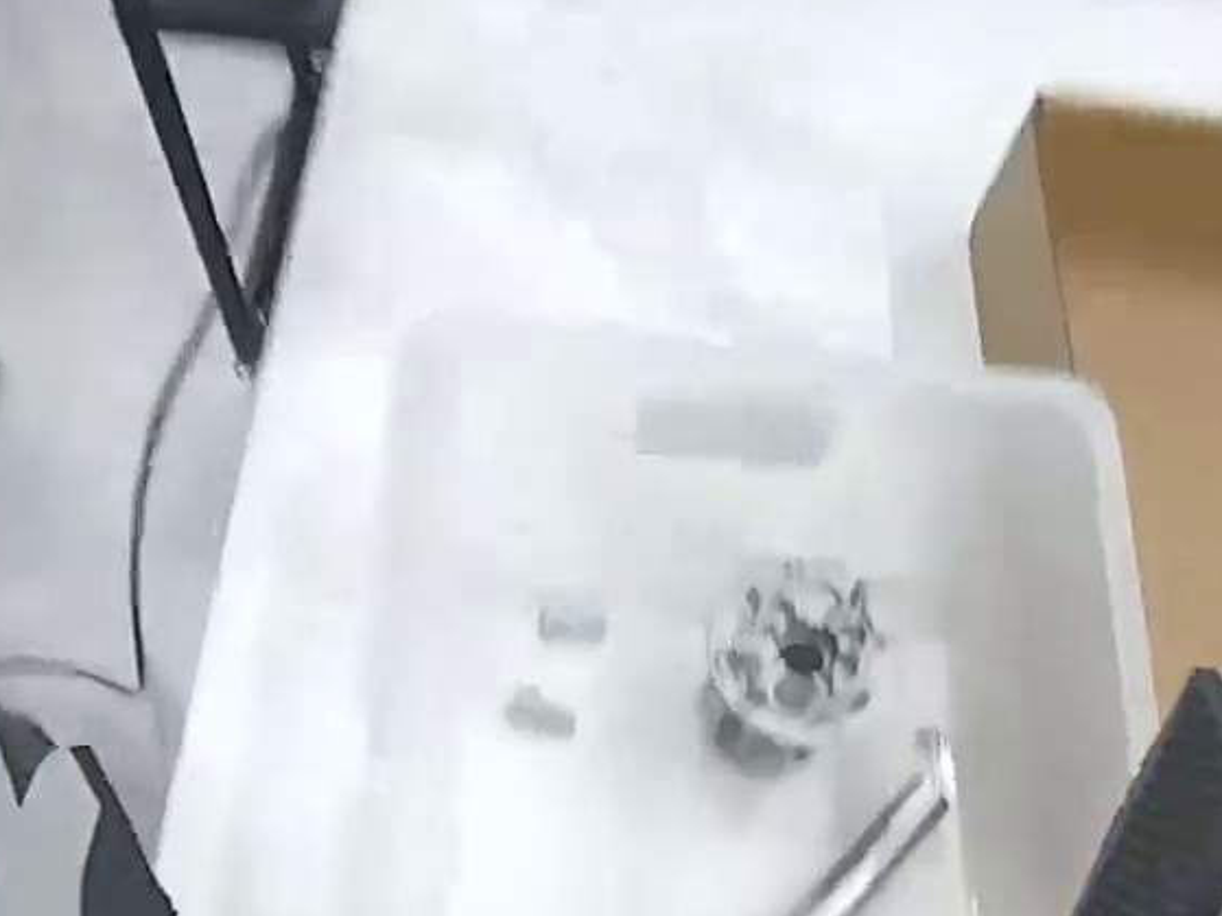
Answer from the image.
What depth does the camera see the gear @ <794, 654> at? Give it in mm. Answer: 305 mm, roughly.
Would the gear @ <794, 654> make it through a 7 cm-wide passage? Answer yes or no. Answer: Yes
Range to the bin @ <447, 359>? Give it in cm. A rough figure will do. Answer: About 31 cm from the camera.
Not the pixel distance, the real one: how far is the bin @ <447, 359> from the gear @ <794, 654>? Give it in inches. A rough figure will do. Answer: Best guess: 5 in.
